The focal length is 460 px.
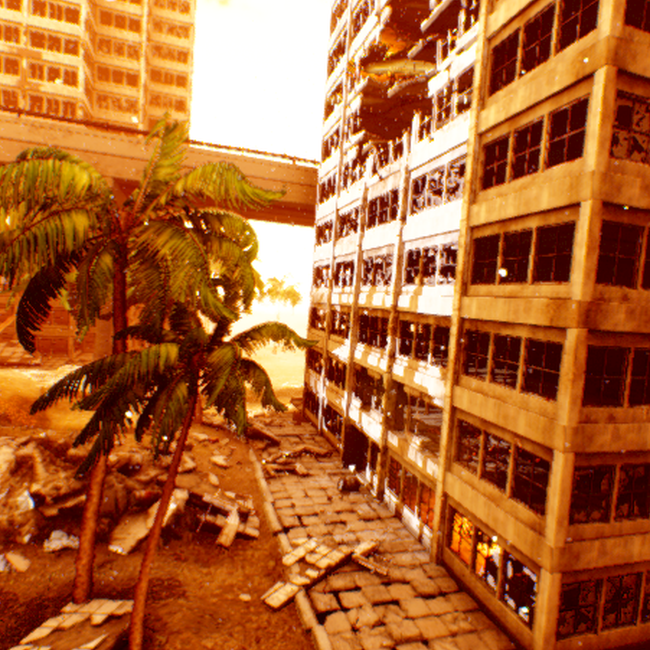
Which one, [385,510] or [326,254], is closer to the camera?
[385,510]

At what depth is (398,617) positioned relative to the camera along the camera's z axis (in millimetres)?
13043

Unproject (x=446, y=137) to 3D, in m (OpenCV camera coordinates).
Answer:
(4.48, -6.88, 16.94)

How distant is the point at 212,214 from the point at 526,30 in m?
10.5

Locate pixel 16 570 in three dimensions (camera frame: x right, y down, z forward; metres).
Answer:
(-9.03, 7.20, 13.72)

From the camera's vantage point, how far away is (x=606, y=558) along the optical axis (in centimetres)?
1151

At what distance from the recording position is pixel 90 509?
11.9 meters

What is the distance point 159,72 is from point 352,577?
213ft

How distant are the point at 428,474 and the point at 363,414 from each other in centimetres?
672

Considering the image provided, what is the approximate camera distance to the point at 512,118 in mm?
13581

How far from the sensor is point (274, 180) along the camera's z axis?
36.1m

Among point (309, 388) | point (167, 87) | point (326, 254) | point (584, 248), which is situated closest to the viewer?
point (584, 248)

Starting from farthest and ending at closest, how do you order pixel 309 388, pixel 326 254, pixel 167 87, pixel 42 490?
pixel 167 87 → pixel 309 388 → pixel 326 254 → pixel 42 490

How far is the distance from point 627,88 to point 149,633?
17661mm

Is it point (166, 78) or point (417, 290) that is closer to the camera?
point (417, 290)

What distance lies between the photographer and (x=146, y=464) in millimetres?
21187

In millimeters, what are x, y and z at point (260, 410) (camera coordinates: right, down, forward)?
(-5343, 7118, 38522)

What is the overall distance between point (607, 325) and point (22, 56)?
5661 centimetres

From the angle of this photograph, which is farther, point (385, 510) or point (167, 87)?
point (167, 87)

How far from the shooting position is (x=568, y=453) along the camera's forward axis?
10.9 meters

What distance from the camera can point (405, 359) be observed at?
761 inches

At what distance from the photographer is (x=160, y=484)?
18.0m

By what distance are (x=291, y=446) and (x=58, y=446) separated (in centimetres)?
1240
